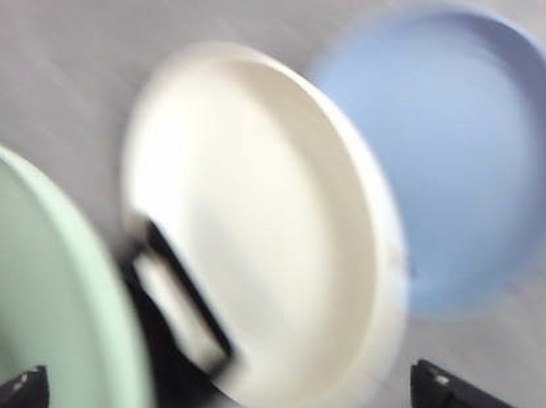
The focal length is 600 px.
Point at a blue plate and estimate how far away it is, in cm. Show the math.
Pixel: (466, 112)
Edges: (409, 9), (523, 272)
Size in the image = √((523 - 409)² + (272 - 9)²) = 287 px
Physical size ≈ 18.5 cm
Distance from the camera = focal length × physical size / size in the image = 600 × 18.5 / 287 = 38.7 cm
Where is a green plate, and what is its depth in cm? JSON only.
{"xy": [19, 291], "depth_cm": 28.6}
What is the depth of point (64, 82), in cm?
50.4
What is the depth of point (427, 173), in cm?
41.6
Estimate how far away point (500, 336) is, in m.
0.48
